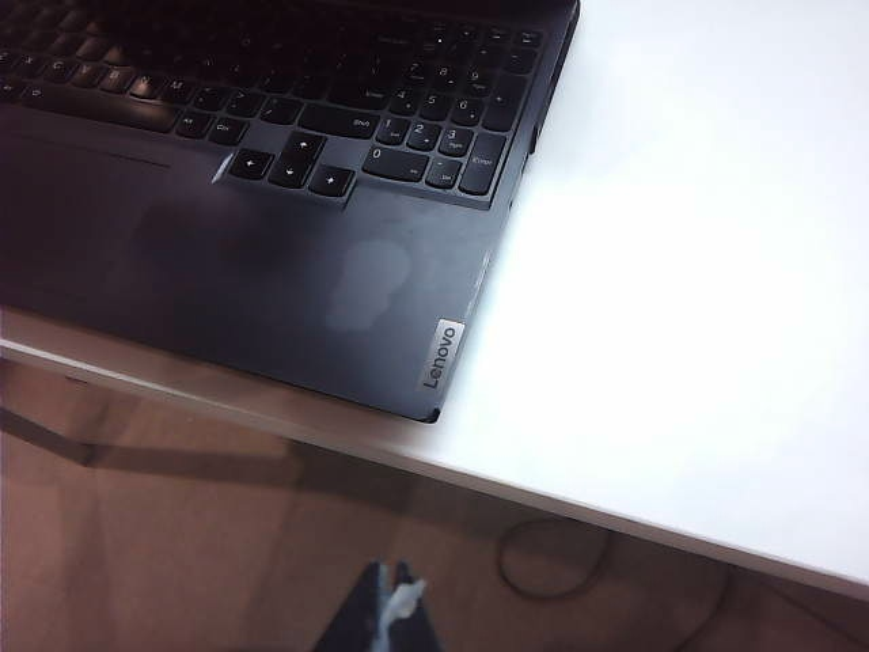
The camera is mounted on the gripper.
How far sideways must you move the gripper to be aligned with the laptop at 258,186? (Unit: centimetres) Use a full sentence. Taken left-right from the claw, the laptop at 258,186 is located 8.0 cm to the left.
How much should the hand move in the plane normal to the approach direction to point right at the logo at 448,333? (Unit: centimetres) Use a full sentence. To center the logo at 448,333 on the tool axis, the gripper moves 0.8 cm to the right and 4.7 cm down.
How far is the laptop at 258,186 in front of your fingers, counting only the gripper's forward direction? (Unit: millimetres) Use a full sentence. Counting only the direction the gripper points, the laptop at 258,186 is ahead of the jaw tips by 212 mm.
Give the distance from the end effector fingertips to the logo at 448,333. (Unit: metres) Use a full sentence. Measured from the fingertips, the logo at 448,333 is 0.148 m away.
